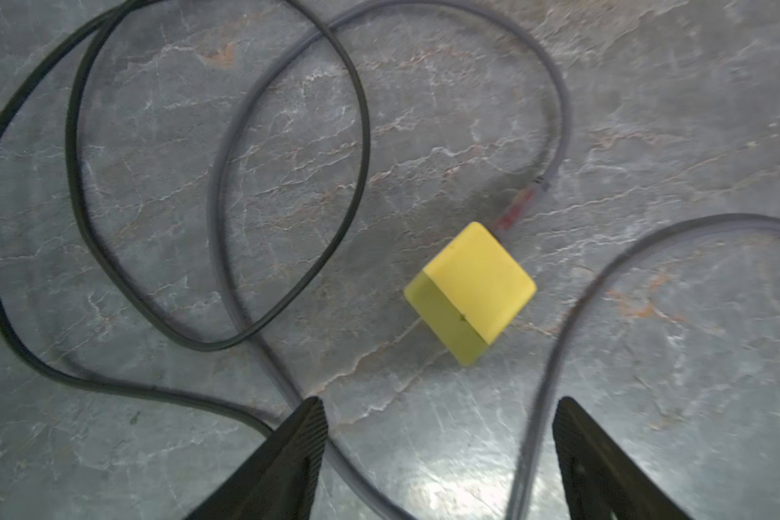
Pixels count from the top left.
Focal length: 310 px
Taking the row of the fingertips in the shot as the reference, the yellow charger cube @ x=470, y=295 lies above it.
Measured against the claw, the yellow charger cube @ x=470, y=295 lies right.
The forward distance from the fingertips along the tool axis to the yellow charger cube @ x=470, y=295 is 1.6 inches.
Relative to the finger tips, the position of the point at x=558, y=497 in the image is lower.
